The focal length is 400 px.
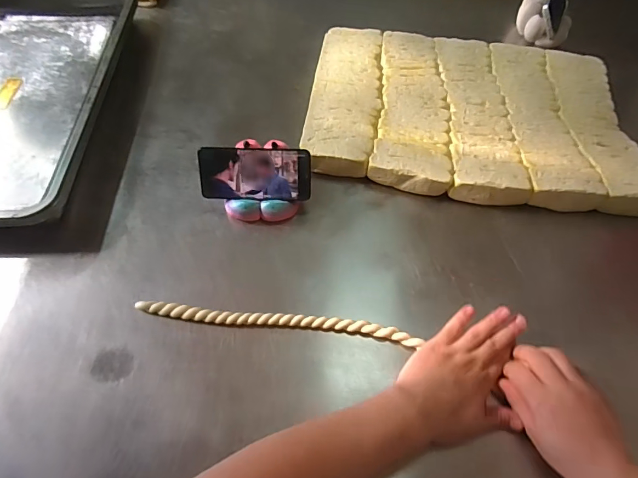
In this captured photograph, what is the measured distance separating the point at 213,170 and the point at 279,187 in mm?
99

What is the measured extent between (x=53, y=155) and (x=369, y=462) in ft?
2.22

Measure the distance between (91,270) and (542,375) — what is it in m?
0.59

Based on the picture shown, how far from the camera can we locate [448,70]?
74.6cm

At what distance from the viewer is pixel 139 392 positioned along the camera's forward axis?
18.90 inches

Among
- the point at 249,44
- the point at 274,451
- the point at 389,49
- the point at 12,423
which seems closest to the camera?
the point at 274,451

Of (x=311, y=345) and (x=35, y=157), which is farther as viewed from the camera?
(x=35, y=157)

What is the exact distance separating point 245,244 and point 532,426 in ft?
1.39

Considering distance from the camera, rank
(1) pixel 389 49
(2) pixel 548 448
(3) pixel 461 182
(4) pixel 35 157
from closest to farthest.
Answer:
(2) pixel 548 448 < (3) pixel 461 182 < (4) pixel 35 157 < (1) pixel 389 49

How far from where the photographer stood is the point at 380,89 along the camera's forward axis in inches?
28.11

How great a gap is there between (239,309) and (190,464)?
18.1 centimetres

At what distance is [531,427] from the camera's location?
430 mm

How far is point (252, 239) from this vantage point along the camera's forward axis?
1.979ft

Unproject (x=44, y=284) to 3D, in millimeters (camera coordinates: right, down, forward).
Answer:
(-372, 62, 553)

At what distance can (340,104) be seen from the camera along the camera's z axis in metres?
0.69

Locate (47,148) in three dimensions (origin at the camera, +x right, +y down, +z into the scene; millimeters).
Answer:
(-456, -152, 684)

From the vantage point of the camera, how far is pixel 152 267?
567 millimetres

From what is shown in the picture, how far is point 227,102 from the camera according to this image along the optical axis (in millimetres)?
763

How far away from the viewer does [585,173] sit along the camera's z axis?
0.61m

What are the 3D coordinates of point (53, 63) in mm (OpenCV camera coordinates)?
(-534, -353, 816)

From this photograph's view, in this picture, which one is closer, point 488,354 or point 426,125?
point 488,354

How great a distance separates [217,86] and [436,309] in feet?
1.92

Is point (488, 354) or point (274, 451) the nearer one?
point (274, 451)
